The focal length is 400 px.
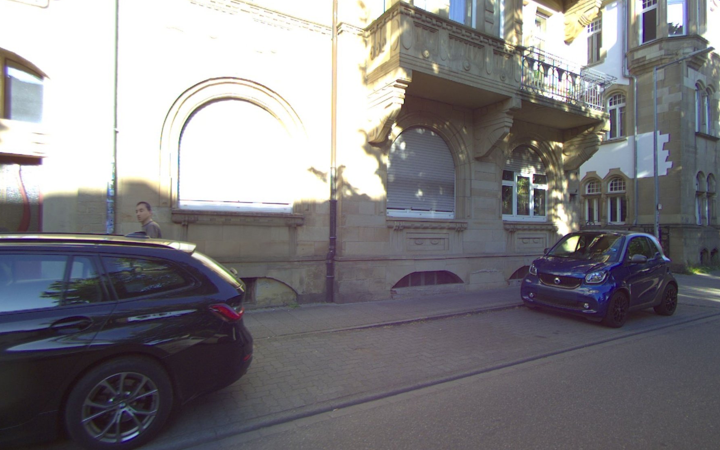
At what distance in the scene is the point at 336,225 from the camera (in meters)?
7.81

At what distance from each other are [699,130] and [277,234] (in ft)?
60.6

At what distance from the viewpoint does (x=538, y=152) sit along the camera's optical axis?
11.3 m

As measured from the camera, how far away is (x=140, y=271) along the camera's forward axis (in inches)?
122

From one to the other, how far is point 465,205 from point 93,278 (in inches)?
317

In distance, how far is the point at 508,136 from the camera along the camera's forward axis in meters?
10.3

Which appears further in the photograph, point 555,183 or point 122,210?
point 555,183

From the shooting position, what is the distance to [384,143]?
8.45 metres

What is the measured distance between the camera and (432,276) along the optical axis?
9192mm

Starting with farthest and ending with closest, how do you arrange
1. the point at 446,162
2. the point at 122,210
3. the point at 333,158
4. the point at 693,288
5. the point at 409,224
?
the point at 693,288 > the point at 446,162 > the point at 409,224 > the point at 333,158 > the point at 122,210

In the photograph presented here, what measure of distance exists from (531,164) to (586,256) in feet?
15.7

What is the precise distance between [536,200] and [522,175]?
1427 mm

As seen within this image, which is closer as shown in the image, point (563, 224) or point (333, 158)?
point (333, 158)

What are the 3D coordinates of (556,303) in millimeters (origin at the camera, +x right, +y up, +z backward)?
(3439, -1322, -7012)

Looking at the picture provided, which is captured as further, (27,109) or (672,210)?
(672,210)

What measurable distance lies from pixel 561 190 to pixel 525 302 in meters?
5.18

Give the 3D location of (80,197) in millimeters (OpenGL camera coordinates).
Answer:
(-4157, 388, -5921)

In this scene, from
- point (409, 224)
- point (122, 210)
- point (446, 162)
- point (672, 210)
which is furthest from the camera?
point (672, 210)

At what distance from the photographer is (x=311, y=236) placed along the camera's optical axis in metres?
7.78

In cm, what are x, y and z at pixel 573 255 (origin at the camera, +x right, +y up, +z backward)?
(382, -52, -717)

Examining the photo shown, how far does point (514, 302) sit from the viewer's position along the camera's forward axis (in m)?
7.98

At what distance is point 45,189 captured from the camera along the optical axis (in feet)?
19.1

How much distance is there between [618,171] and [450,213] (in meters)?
12.0
